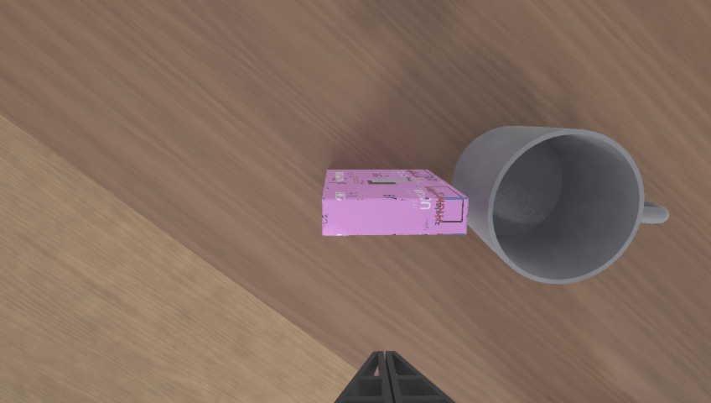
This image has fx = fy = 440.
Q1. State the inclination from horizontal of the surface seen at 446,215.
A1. Approx. 0 degrees

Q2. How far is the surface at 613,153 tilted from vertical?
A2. Approx. 1 degree

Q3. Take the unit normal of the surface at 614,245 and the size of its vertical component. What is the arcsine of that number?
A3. Approx. 1 degree

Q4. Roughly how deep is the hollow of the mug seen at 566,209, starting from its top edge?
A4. Approx. 0.083 meters

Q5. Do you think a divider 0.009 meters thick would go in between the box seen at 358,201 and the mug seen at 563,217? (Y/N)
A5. Y

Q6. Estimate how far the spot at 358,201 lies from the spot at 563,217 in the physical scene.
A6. Approx. 0.177 meters

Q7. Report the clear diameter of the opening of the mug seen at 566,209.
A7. Approx. 0.084 meters

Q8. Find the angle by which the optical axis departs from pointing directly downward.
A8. Approx. 12 degrees

